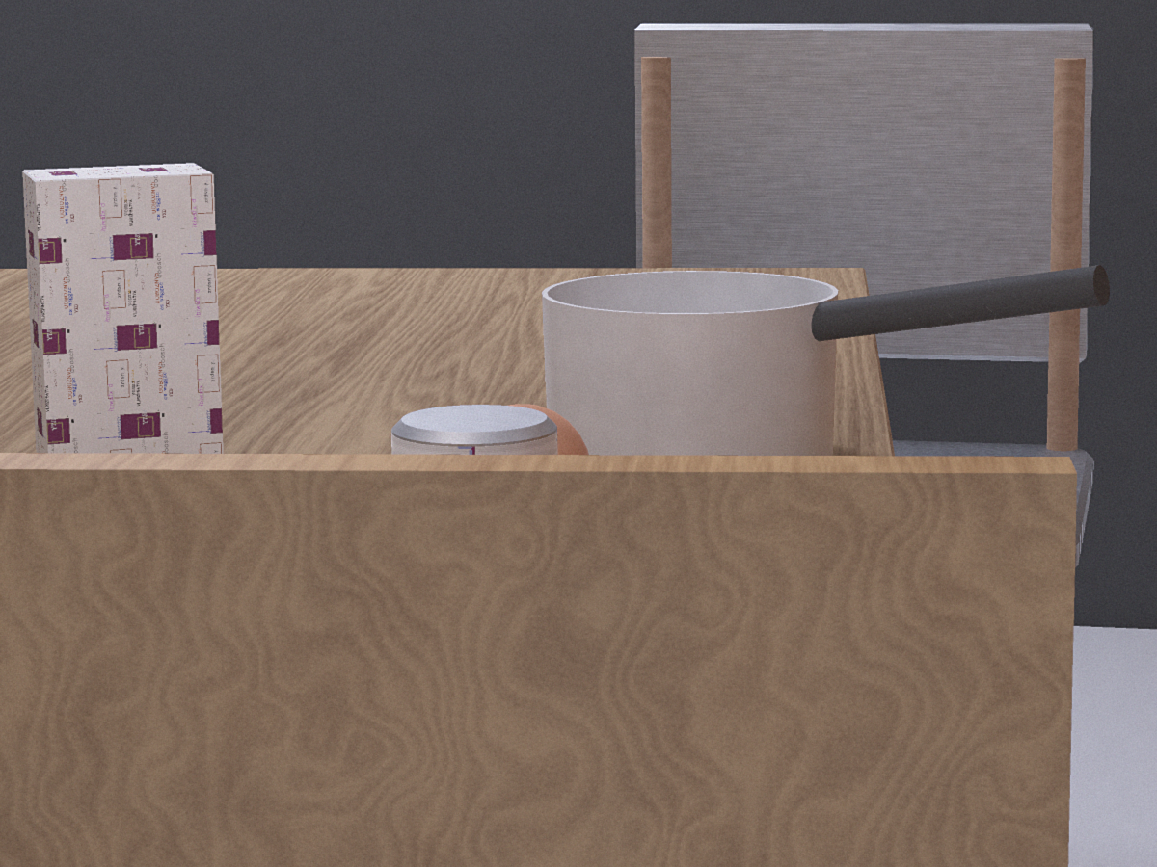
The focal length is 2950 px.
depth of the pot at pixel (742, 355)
1.62 metres
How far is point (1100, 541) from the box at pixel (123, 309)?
2.41 metres
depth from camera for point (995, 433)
3.86 metres
